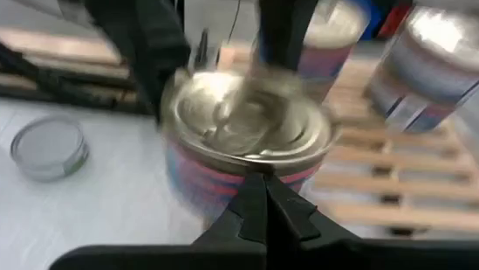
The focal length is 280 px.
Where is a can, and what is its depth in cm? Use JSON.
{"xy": [245, 127], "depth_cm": 12.6}
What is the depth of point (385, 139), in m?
0.266
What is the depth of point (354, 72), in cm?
32.6
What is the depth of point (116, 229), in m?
0.352
